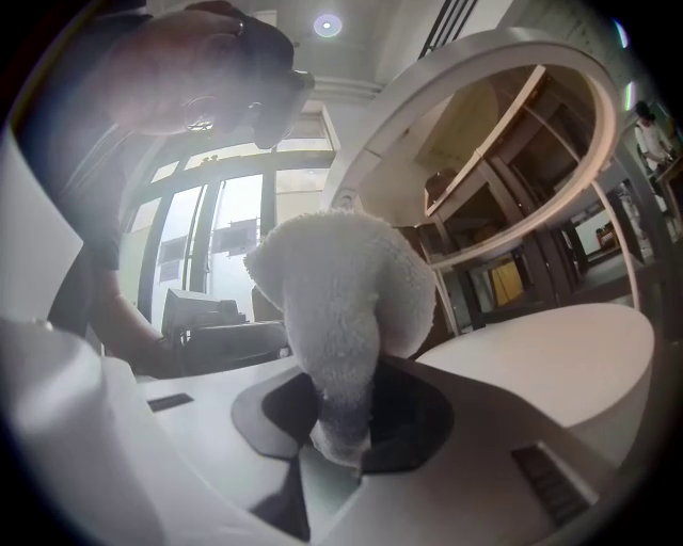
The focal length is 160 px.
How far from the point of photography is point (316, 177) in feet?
6.866

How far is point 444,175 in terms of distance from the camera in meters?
0.604

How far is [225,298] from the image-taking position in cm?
135.6

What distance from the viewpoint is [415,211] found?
172.2cm

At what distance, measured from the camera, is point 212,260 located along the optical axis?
1.422 meters

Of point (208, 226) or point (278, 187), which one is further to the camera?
point (278, 187)

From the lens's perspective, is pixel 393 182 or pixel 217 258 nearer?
pixel 217 258

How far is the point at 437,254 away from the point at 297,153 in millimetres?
2478

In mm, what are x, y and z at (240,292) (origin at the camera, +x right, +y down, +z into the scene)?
(-1012, 195, 1404)

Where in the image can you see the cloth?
(344, 304)

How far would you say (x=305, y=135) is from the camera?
236.6 cm

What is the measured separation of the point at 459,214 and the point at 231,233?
79.90 inches

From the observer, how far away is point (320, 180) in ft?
6.840

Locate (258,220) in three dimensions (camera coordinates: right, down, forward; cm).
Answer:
(-98.3, -59.9, 166.9)

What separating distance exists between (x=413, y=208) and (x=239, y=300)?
2.106m

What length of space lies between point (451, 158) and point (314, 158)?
2589mm

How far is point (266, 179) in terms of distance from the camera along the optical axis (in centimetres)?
188.7

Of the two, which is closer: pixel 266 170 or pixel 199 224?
pixel 199 224
